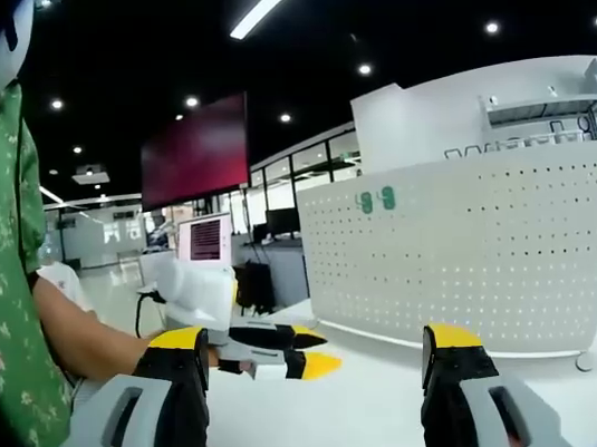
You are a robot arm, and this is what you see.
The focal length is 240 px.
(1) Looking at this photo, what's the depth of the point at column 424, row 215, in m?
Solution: 0.379 m
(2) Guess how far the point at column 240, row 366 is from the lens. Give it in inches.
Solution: 7.4 in
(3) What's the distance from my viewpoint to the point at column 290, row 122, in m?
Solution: 4.062 m
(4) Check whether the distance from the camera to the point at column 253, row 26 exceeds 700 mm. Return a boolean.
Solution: true
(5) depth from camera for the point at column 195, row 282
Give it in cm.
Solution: 17.8 cm
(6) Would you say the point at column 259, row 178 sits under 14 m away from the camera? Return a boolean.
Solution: true
